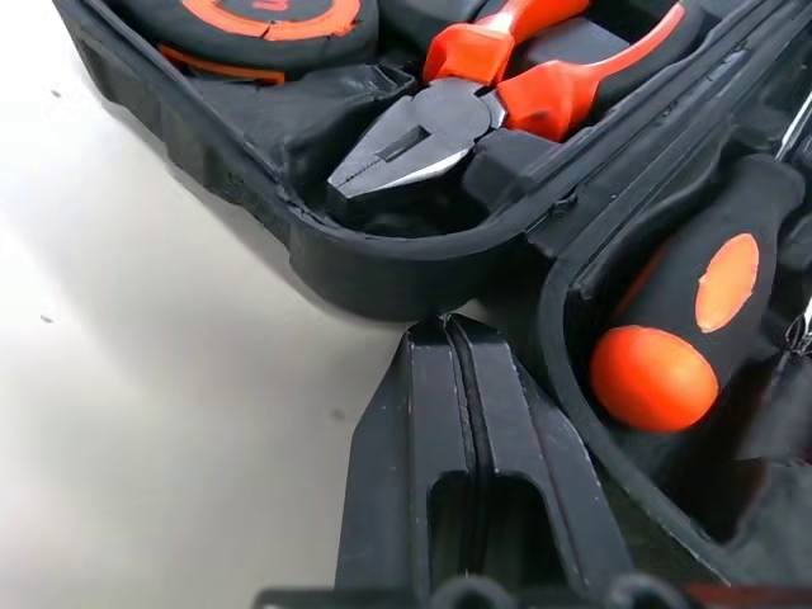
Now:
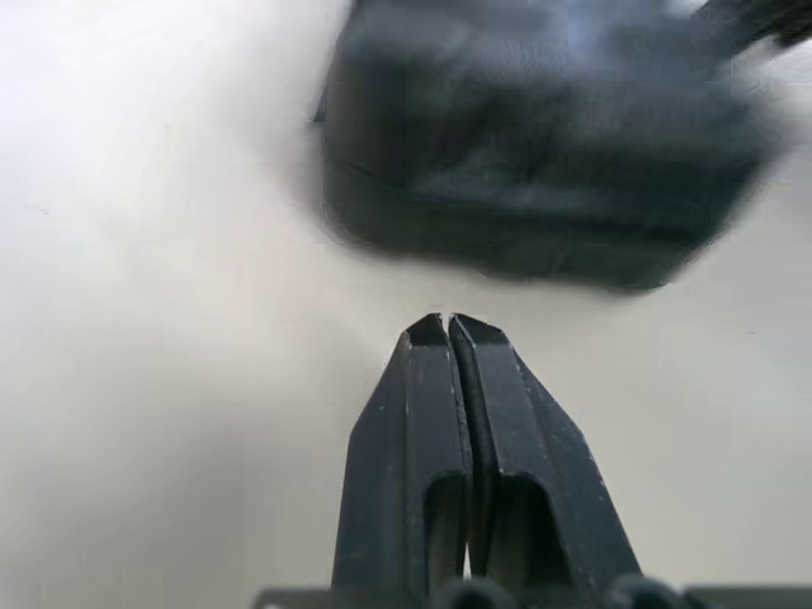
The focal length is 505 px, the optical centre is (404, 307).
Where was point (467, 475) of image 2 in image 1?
on the gripper
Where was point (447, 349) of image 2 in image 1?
on the gripper
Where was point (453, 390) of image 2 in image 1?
on the gripper
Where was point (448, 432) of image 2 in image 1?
on the gripper
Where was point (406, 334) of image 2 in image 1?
on the gripper
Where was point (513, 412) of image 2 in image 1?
on the gripper
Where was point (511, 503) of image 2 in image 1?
on the gripper
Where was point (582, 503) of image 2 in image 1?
on the gripper
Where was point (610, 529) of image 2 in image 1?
on the gripper
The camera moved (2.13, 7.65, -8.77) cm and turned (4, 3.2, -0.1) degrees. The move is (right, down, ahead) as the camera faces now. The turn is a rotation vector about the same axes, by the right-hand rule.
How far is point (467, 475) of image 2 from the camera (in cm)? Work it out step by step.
Same point in image 1: it moves with the camera, so can't triangulate
Depth ≈ 6.1 cm
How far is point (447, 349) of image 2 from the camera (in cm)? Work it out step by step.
Same point in image 1: it moves with the camera, so can't triangulate
Depth ≈ 7.6 cm
